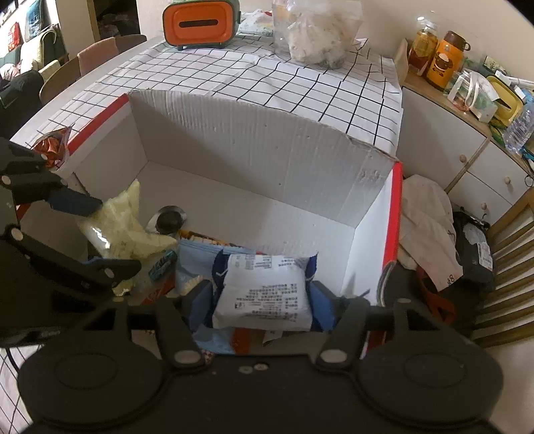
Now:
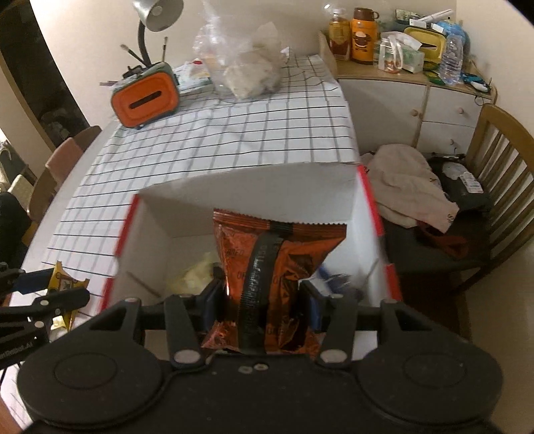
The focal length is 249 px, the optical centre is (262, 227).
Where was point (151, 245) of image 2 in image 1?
[118, 157]
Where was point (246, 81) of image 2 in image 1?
[308, 44]
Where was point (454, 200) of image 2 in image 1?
[462, 264]
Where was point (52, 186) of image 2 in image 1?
[74, 76]
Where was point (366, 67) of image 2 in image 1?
[435, 91]
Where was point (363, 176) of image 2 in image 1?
[395, 177]
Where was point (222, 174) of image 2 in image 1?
[224, 101]
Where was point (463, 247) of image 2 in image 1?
[450, 314]
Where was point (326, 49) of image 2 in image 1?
[403, 56]
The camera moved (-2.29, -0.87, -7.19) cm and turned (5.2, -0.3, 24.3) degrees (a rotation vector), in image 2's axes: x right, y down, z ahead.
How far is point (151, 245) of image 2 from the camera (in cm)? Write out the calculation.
Match in image 1: (118, 157)
Lens distortion: too large to triangulate
Estimated depth ≈ 31.3 cm
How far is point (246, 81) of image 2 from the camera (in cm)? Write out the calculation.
Match in image 1: (308, 44)
Lens distortion: too large to triangulate
Estimated depth ≈ 54.2 cm
